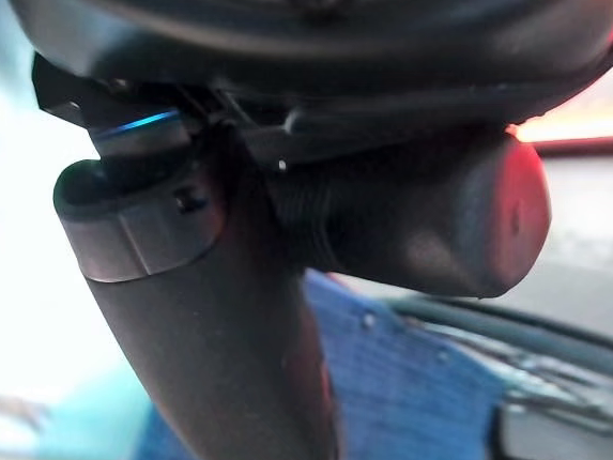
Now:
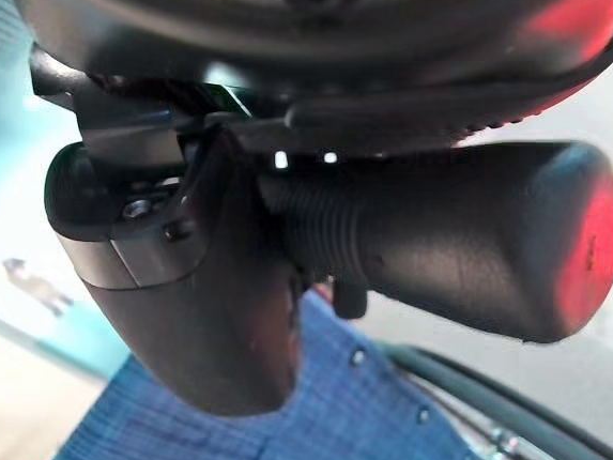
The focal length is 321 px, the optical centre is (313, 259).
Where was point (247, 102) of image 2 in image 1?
on the gripper
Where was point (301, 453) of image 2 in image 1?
hidden
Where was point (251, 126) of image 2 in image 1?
on the gripper
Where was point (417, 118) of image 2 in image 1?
on the gripper
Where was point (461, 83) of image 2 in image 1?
on the gripper
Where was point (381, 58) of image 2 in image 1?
on the gripper
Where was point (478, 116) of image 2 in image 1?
on the gripper
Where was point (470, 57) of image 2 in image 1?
on the gripper
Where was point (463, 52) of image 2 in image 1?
on the gripper
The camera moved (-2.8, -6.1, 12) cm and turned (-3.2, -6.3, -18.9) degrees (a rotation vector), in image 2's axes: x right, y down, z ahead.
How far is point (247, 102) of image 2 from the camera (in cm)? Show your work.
In image 1: it moves with the camera, so can't triangulate
Depth: about 6.0 cm
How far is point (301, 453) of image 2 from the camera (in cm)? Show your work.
In image 1: hidden, so can't triangulate
Depth: about 19.1 cm
